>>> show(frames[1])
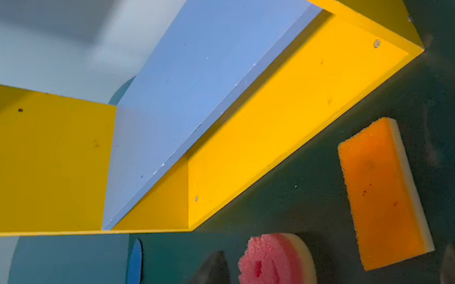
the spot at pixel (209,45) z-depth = 417 millimeters
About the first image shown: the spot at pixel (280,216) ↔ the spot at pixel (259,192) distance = 58 millimeters
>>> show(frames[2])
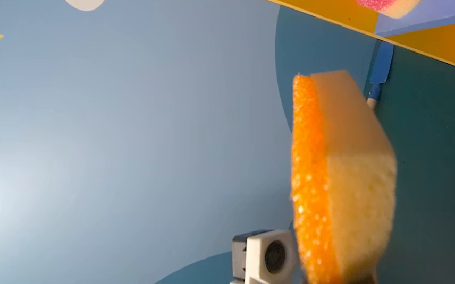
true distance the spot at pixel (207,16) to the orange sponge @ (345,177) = 680 millimeters
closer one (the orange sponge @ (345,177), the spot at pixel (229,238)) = the orange sponge @ (345,177)
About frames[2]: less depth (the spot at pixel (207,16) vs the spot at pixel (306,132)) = the spot at pixel (306,132)
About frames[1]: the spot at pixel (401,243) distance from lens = 304 millimeters
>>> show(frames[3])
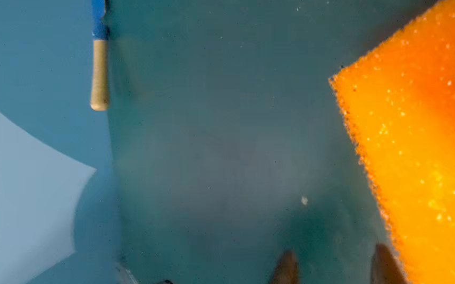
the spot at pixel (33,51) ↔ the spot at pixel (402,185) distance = 646 millimeters
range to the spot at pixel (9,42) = 629 millimeters
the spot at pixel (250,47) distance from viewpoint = 240 millimeters
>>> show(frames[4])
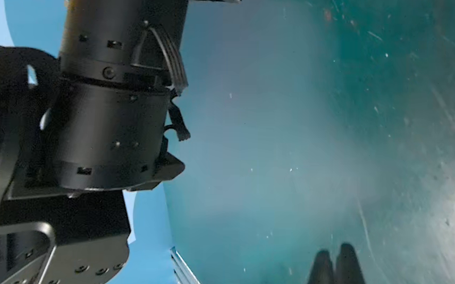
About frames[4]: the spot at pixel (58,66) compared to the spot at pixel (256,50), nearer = the spot at pixel (58,66)
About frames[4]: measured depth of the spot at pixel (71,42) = 185 millimeters
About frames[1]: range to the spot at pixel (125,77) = 822 millimeters
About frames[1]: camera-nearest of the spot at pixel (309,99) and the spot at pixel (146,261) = the spot at pixel (309,99)
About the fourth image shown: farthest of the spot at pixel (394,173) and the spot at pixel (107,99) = the spot at pixel (107,99)
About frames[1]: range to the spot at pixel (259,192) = 538 millimeters
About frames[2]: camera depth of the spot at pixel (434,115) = 429 millimeters
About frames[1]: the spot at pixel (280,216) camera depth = 491 millimeters
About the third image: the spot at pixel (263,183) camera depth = 263 millimeters
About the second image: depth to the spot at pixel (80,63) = 735 millimeters
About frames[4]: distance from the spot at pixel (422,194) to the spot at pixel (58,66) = 171 millimeters
